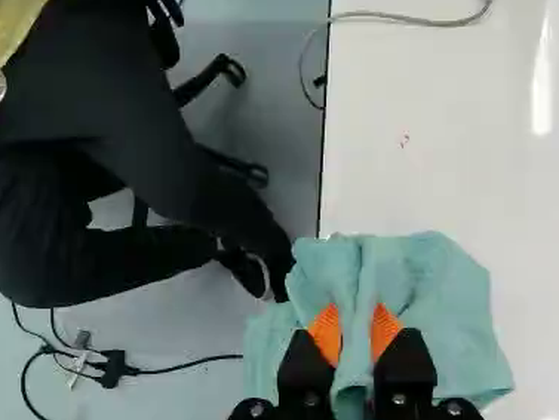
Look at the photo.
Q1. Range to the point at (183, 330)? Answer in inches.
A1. Approximately 44.8 inches.

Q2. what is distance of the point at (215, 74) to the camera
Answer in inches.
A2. Approximately 49.5 inches.

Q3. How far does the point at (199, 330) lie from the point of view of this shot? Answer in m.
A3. Approximately 1.125 metres.

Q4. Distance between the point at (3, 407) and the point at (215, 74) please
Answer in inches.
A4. Approximately 49.1 inches.

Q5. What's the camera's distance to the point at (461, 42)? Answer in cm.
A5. Approximately 34.7 centimetres.

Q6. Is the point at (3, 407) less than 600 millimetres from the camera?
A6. No.

